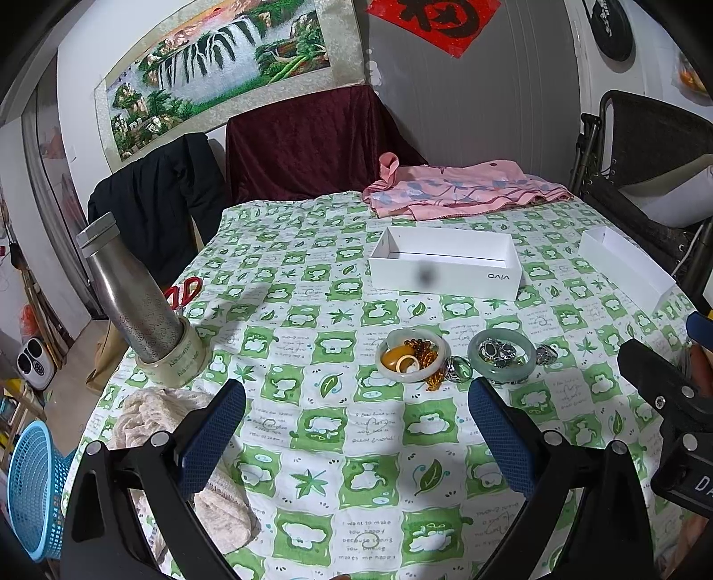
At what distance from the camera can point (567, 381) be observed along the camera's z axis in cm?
20.3

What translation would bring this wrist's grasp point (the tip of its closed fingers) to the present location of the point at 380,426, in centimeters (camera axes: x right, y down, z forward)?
(1.8, 6.7, 8.1)

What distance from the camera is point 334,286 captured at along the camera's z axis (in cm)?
37.0

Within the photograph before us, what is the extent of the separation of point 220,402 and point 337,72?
0.889 meters

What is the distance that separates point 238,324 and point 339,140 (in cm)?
52.4

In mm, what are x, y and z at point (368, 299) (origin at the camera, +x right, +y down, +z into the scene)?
(13, -5, 342)

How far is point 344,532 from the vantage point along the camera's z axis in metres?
0.145

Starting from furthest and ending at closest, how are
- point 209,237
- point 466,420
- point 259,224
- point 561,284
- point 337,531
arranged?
point 209,237, point 259,224, point 561,284, point 466,420, point 337,531

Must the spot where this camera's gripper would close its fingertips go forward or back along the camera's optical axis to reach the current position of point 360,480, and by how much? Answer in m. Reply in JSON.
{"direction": "forward", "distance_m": 0.046}

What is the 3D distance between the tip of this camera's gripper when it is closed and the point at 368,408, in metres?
0.112

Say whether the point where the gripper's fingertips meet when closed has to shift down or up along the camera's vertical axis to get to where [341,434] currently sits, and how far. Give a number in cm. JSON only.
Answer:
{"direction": "down", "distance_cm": 7.4}

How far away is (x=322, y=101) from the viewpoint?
0.539 m

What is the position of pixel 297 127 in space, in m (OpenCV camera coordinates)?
(-0.155, -0.450, 0.586)

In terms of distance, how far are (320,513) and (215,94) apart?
43.04 inches

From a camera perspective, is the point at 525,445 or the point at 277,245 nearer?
the point at 525,445

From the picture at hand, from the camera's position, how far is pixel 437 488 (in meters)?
0.161

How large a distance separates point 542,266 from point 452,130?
2.090ft

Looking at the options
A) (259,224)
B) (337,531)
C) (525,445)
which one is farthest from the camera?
(259,224)

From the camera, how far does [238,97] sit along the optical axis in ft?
2.134

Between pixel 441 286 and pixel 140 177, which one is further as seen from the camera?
pixel 140 177

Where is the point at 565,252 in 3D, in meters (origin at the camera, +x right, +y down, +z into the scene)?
(0.347, -0.086, 0.359)

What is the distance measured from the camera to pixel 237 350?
0.987 ft

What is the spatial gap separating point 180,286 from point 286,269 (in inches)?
9.05

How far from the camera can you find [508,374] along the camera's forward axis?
22.0 centimetres

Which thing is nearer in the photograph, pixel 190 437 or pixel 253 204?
pixel 190 437

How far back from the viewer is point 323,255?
0.444 m

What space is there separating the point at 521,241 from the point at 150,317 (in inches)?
21.37
